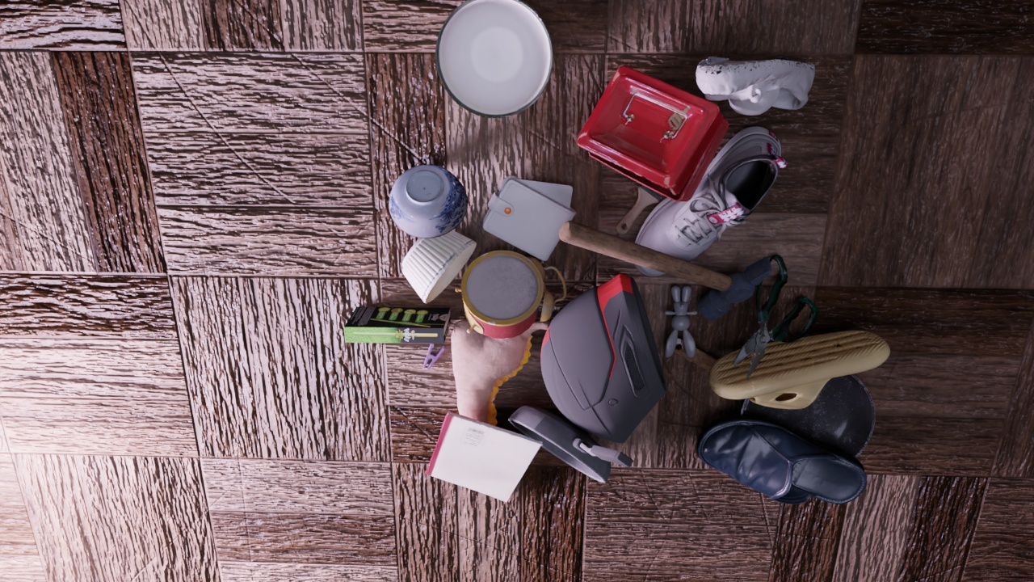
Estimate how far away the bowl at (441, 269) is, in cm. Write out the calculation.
Opposite edges: (472, 240), (419, 297)
Actual size parallel to the image plane ~ 11.4 cm
Apparent size = sqrt((472 - 419)**2 + (297 - 240)**2) = 78 px
Focal length ~ 740 px
Depth = focal length * actual size / apparent size = 740 * 11.4 / 78 = 108.2 cm
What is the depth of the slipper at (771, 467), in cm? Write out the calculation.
Opposite edges: (707, 430), (855, 498)
Actual size parallel to the image plane ~ 25.2 cm
Apparent size = sqrt((855 - 707)**2 + (498 - 430)**2) = 163 px
Depth = focal length * actual size / apparent size = 740 * 25.2 / 163 = 114.4 cm
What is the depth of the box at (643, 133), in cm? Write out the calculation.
Opposite edges: (598, 99), (711, 161)
Actual size parallel to the image plane ~ 17.0 cm
Apparent size = sqrt((711 - 598)**2 + (161 - 99)**2) = 129 px
Depth = focal length * actual size / apparent size = 740 * 17.0 / 129 = 97.5 cm
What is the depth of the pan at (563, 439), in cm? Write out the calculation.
Opposite edges: (522, 406), (628, 467)
Actual size parallel to the image plane ~ 17.5 cm
Apparent size = sqrt((628 - 522)**2 + (467 - 406)**2) = 122 px
Depth = focal length * actual size / apparent size = 740 * 17.5 / 122 = 106.1 cm
